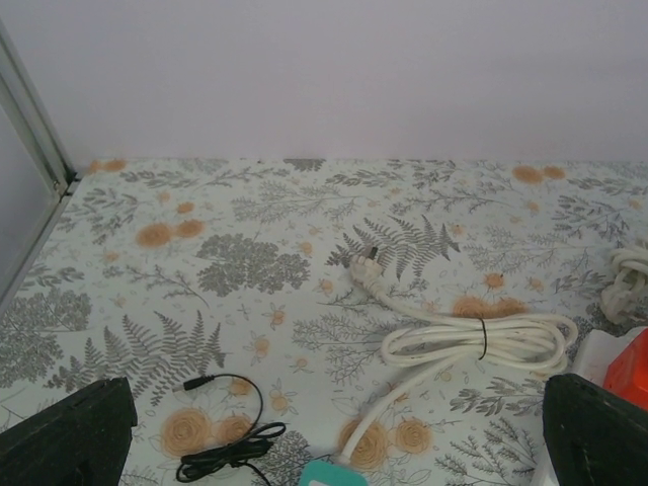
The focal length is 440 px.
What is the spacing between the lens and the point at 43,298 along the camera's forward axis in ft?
1.47

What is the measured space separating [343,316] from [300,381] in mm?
80

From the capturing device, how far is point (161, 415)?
1.205ft

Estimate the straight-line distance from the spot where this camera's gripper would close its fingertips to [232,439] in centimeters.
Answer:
29.8

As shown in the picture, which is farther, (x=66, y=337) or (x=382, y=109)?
(x=382, y=109)

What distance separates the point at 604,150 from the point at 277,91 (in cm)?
46.4

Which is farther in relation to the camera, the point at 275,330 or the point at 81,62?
the point at 81,62

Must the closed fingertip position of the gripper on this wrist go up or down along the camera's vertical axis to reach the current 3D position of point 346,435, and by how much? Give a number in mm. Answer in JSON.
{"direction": "down", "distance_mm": 124}

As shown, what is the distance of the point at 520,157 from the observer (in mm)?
621

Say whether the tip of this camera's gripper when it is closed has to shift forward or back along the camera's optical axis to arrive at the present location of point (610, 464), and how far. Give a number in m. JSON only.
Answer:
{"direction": "back", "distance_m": 0.023}

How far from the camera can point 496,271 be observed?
481mm

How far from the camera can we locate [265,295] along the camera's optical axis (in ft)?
1.49

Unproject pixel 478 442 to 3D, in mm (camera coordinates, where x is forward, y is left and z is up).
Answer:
(356, -126, -164)

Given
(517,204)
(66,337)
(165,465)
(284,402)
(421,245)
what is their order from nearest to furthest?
(165,465)
(284,402)
(66,337)
(421,245)
(517,204)

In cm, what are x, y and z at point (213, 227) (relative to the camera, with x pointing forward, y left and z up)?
(52.2, 13.1, 1.9)

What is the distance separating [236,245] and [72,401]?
0.43m

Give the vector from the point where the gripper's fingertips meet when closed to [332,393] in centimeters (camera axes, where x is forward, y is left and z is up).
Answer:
(28.9, -0.5, -9.7)

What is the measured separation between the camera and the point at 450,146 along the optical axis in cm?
60.7

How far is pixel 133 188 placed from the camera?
0.57 meters

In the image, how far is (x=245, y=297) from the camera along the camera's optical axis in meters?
0.45

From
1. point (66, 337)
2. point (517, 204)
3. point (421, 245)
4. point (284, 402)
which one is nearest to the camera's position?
point (284, 402)

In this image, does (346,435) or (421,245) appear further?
(421,245)

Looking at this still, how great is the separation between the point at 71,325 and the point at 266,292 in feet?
0.63

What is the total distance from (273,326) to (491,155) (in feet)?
1.31

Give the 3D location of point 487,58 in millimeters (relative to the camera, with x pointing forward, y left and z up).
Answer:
(516, -195, 220)

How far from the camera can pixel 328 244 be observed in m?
0.51

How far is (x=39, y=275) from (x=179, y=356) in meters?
0.19
